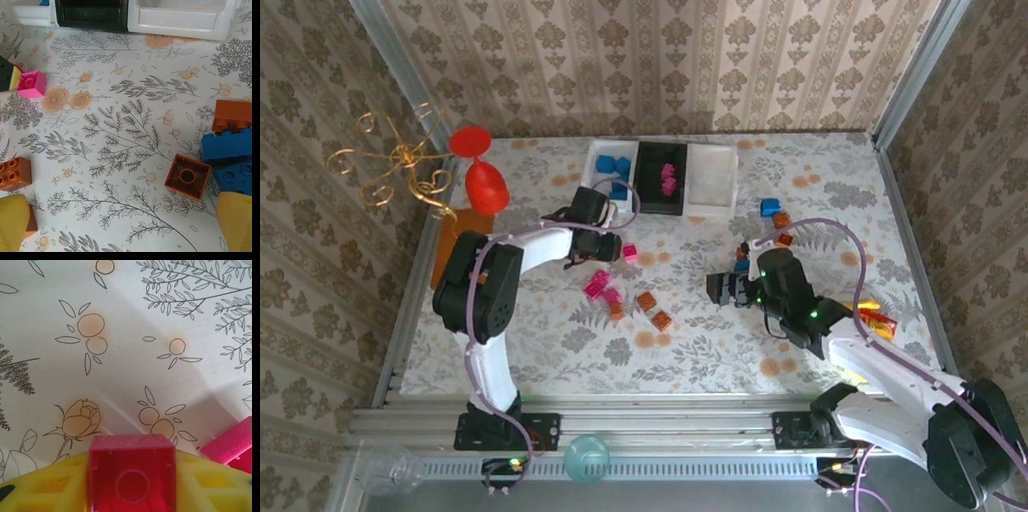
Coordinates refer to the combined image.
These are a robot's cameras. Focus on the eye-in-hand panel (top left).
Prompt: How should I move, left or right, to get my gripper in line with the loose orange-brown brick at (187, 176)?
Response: right

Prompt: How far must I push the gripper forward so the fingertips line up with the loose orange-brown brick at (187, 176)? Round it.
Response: The loose orange-brown brick at (187, 176) is 3 inches ahead.

